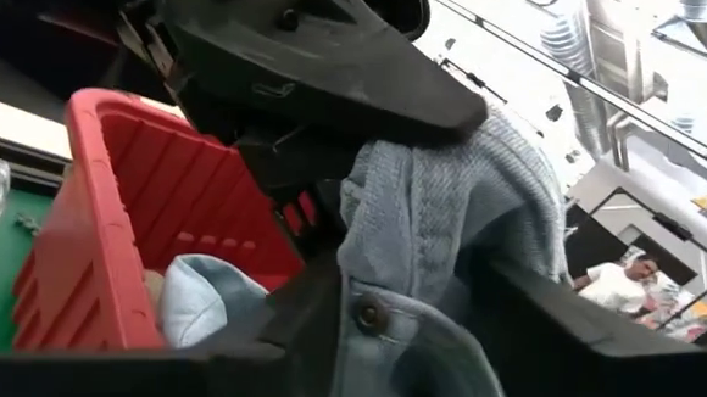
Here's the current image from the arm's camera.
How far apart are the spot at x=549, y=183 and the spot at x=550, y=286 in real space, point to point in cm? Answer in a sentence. The distance of the spot at x=549, y=183 from the spot at x=550, y=286 is about 2.4 centimeters.
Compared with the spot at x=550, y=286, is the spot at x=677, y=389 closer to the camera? Yes.
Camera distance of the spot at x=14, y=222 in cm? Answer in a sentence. From the lens, the spot at x=14, y=222 is about 44.8 centimeters away.
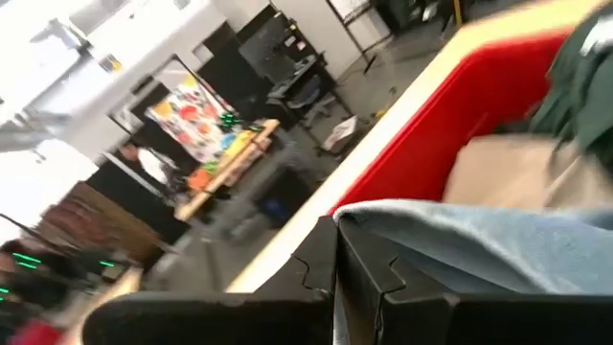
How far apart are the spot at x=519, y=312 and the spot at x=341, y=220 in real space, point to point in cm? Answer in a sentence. The distance of the spot at x=519, y=312 from the spot at x=341, y=220 is about 6.5 centimeters.
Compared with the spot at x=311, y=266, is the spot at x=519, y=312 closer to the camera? Yes.
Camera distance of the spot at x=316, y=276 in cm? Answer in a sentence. From the lens, the spot at x=316, y=276 is about 6.3 centimeters away.
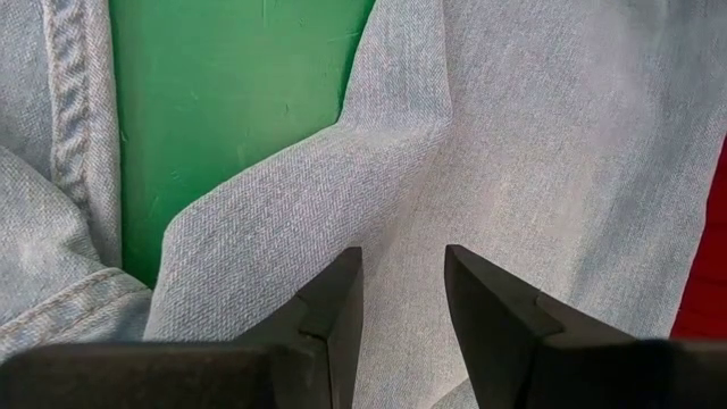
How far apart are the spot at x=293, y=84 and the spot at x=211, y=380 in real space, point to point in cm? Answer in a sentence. The distance of the spot at x=293, y=84 from the spot at x=211, y=380 is about 13.5 centimeters.
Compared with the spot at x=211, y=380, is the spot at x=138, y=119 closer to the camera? No.
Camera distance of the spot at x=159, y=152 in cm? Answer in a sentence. From the lens, the spot at x=159, y=152 is about 13.2 centimeters away.
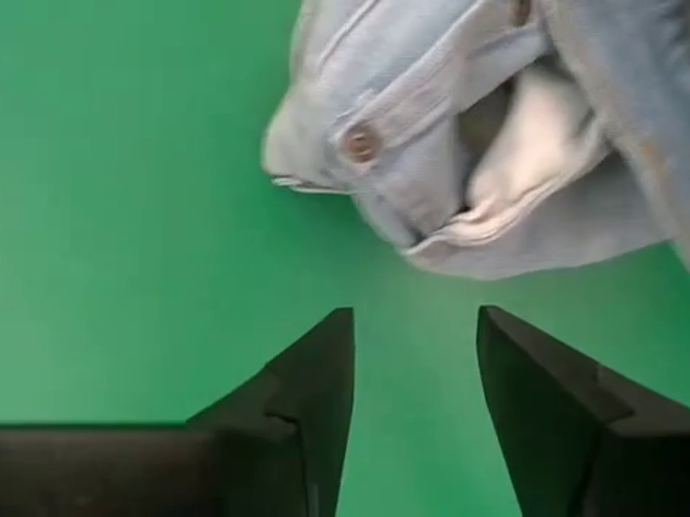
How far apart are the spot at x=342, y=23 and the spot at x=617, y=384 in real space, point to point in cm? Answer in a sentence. The distance of the spot at x=342, y=23 from the spot at x=617, y=384 is about 12.3 centimeters.
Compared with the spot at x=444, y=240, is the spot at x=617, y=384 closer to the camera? Yes.
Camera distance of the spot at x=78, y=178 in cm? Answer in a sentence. From the lens, the spot at x=78, y=178 is about 21.3 centimeters away.
